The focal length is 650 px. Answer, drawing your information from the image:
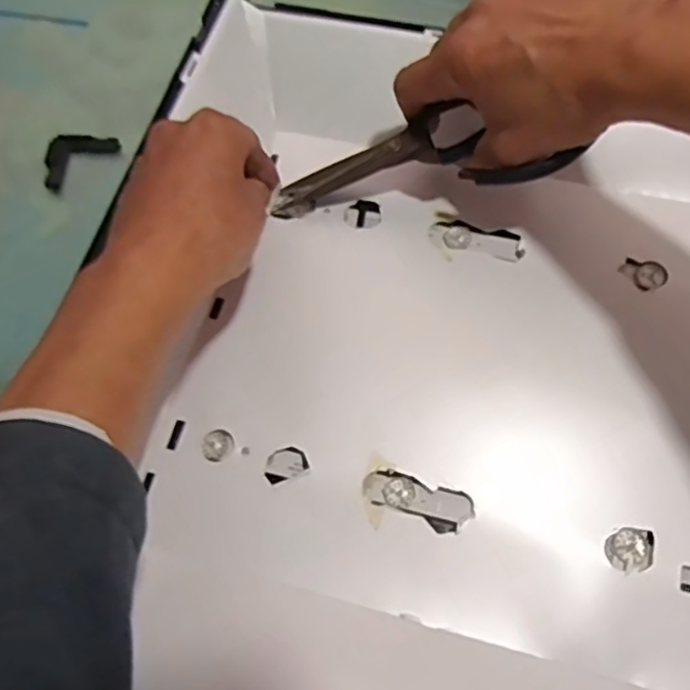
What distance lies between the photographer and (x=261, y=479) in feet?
1.129

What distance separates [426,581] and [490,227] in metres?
0.209

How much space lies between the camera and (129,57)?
18.86 inches

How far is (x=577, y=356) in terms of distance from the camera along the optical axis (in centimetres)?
35.6

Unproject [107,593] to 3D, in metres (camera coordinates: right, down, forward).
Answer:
(-0.079, 0.083, 0.219)

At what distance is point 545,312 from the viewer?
36.7 cm

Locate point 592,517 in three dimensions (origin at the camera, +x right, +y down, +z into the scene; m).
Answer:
(0.125, 0.087, 0.329)

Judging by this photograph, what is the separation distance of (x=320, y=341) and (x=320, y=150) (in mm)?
138

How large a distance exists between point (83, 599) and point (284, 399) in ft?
0.572

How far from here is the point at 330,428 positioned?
35.4 centimetres

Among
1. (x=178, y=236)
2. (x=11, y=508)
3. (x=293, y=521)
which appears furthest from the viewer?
(x=293, y=521)

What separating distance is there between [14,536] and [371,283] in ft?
0.794

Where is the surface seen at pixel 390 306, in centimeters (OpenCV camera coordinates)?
(2.6, -2.2, 38.0)

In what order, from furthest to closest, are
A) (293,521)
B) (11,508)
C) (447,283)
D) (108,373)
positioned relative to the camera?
(447,283) > (293,521) > (108,373) > (11,508)

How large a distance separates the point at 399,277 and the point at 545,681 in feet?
0.729

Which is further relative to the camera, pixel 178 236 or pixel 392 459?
pixel 392 459

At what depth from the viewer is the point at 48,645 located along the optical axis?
0.624 feet

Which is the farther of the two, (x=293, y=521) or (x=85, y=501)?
(x=293, y=521)

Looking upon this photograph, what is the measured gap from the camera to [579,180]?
0.406m

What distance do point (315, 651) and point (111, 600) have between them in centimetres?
11.6

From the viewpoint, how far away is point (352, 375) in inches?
14.38

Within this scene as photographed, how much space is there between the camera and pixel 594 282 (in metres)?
0.381

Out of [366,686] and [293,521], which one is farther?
[293,521]
